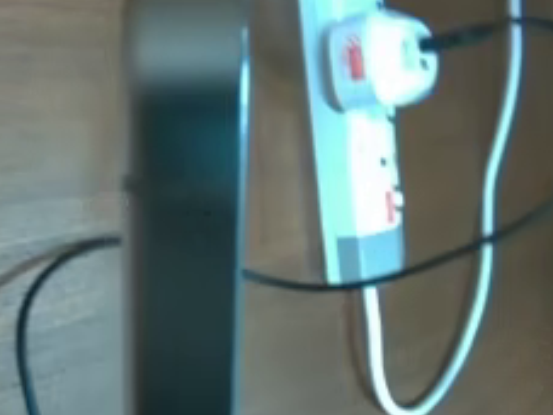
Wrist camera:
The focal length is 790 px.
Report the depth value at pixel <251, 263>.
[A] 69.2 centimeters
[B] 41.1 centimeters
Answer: [B]
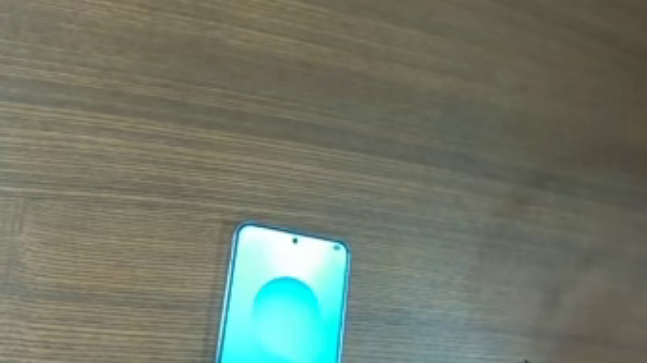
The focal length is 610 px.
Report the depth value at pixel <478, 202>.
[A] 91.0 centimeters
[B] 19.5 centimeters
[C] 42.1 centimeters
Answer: [C]
